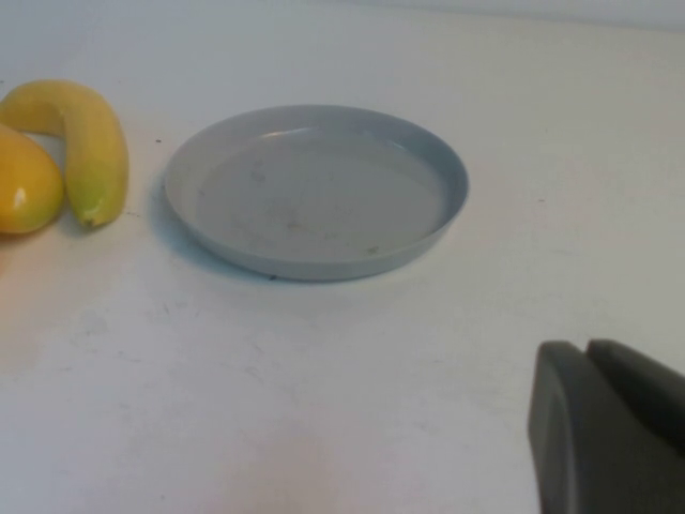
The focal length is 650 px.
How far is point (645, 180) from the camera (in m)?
0.462
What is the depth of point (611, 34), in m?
0.700
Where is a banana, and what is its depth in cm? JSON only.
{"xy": [93, 139], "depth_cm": 40.2}
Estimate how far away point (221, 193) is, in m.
0.422
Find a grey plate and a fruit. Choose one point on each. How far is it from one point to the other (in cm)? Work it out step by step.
Grey plate: pixel (321, 263), depth ≈ 34.9 cm
Fruit: pixel (21, 184), depth ≈ 35.9 cm
Offset across the image ≈ 17.0 cm
Depth offset = 35.9 - 34.9 = 1.0 cm
Total distance = √(offset across the image² + depth offset²) = √(17.0² + 1.0²) = 17.0 cm
